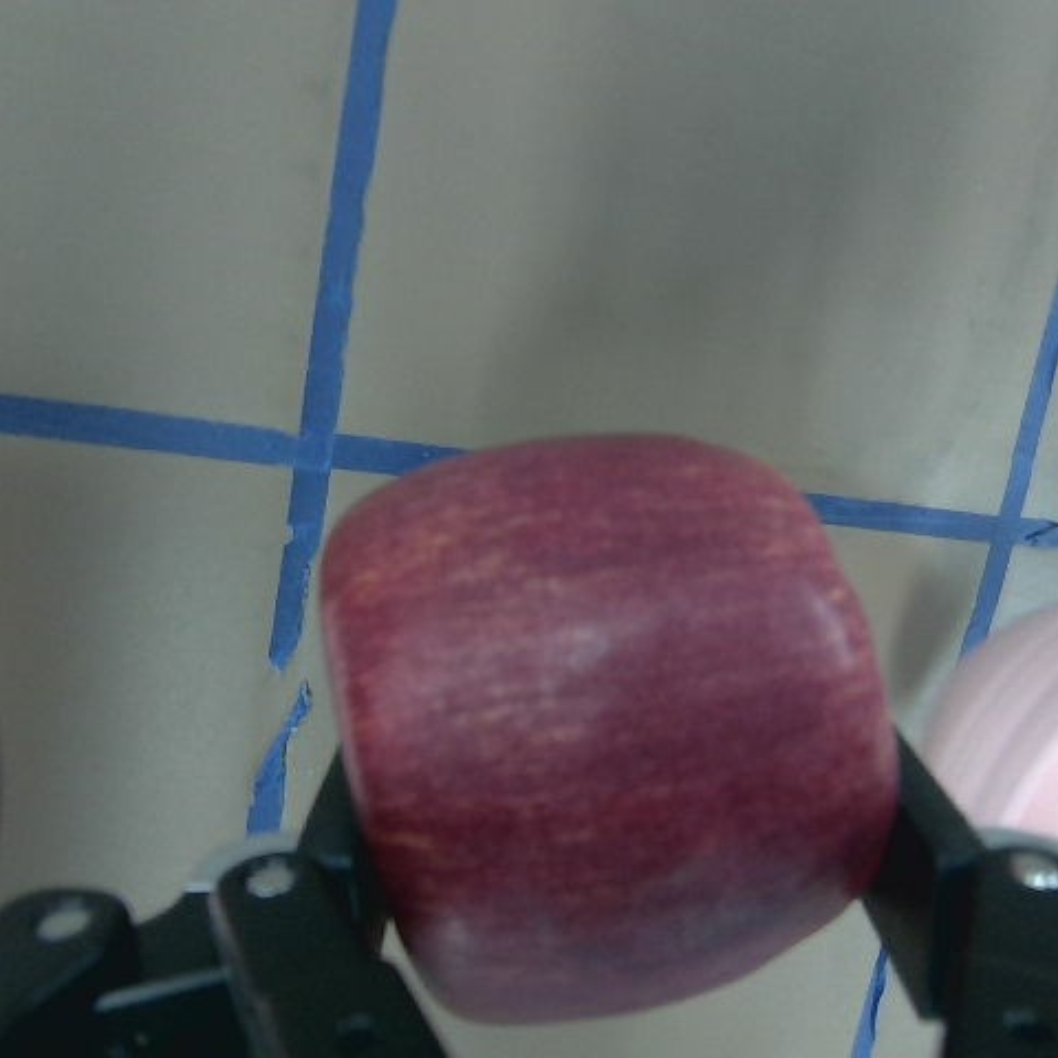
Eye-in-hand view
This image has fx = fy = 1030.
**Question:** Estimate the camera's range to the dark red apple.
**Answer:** 11.5 cm

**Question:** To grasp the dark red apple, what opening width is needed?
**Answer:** 6.6 cm

